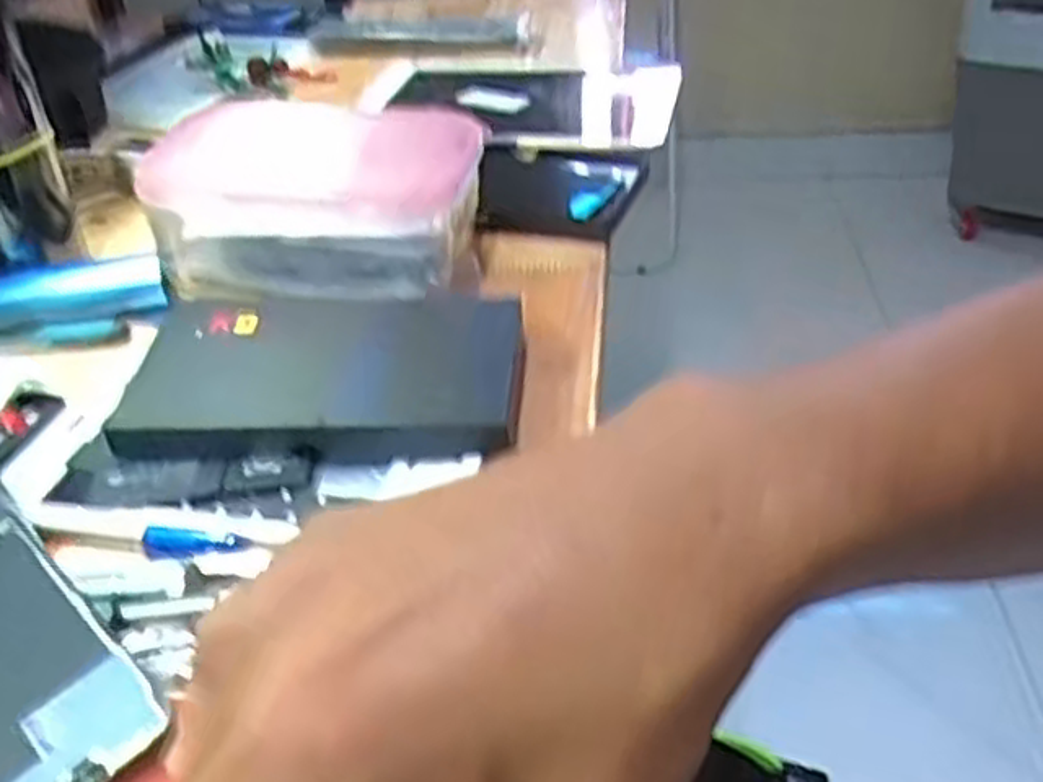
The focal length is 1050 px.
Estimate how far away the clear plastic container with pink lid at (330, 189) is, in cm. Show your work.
Edges: (135, 195), (478, 200)
True size: about 19.0 cm
Size in the image = sqrt((478 - 135)^2 + (200 - 195)^2) = 343 px
Distance from the camera = focal length * true size / size in the image = 1050 * 19.0 / 343 = 58.2 cm
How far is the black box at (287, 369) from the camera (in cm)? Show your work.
Edges: (127, 385), (521, 377)
True size: about 18.3 cm
Size in the image = sqrt((521 - 127)^2 + (385 - 377)^2) = 394 px
Distance from the camera = focal length * true size / size in the image = 1050 * 18.3 / 394 = 48.8 cm
